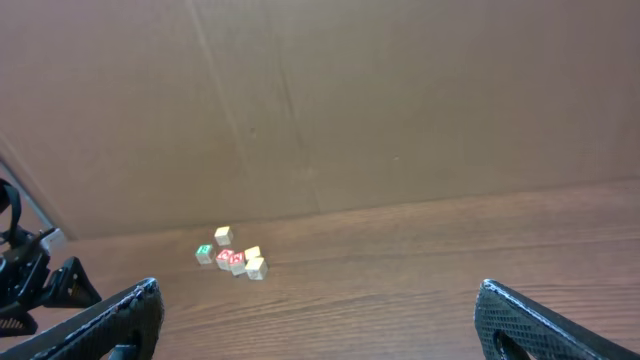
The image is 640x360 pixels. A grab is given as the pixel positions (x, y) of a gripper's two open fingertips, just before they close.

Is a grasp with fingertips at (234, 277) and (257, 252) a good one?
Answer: Yes

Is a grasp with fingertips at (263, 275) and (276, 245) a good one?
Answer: No

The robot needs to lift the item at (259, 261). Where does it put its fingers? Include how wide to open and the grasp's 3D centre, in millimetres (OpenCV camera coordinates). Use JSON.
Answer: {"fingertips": [[244, 280], [262, 252]], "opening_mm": 78, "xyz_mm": [-130, 179, 668]}

